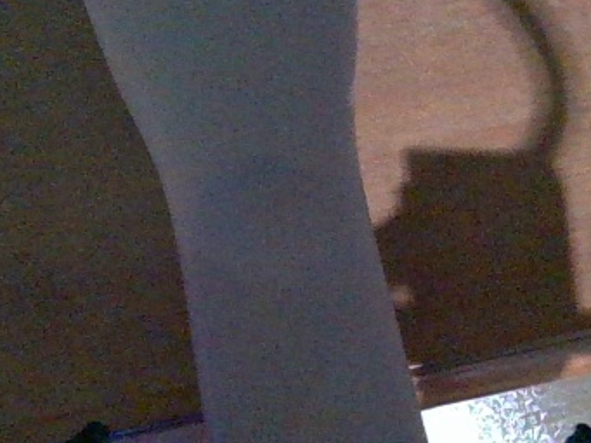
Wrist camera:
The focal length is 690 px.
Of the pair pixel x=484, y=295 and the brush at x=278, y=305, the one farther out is pixel x=484, y=295.
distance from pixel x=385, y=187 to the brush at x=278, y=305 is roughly 5 centimeters
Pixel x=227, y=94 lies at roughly 10 centimeters from the camera.
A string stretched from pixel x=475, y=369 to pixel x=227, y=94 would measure 7 centimeters.
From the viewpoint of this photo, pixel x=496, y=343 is 14 centimeters away.
